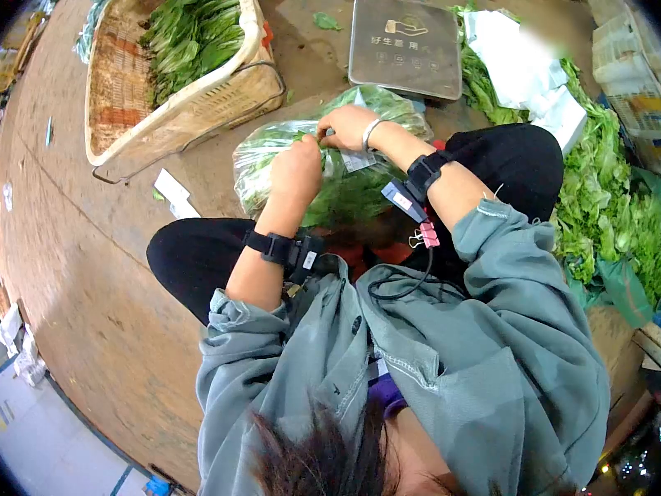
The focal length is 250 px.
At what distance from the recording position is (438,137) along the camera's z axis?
604mm

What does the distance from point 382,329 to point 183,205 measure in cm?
76.7

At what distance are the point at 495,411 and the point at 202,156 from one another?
0.856 metres

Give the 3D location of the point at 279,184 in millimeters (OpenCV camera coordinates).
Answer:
(-68, -85, 327)

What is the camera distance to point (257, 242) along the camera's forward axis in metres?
0.317

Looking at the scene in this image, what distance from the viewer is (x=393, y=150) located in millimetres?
297

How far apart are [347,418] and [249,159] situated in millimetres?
451

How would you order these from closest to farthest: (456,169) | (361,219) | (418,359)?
(418,359)
(456,169)
(361,219)

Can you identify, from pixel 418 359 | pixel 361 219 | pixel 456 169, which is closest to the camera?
pixel 418 359

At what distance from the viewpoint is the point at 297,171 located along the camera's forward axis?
324mm

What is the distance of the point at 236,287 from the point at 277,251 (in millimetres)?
71

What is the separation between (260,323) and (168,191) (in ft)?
2.226

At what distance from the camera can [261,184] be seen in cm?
43.6

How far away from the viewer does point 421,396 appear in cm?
15.2

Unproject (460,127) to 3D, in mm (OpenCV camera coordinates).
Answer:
(384, -355, 617)

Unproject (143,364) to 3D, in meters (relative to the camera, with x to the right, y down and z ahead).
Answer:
(-1.013, 0.627, 0.985)

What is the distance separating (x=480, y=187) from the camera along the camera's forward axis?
0.833 feet

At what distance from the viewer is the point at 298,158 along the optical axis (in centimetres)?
32.6

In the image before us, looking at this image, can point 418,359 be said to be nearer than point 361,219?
Yes

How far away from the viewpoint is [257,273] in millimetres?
306

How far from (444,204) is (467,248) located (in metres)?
0.056

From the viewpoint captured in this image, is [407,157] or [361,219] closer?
[407,157]
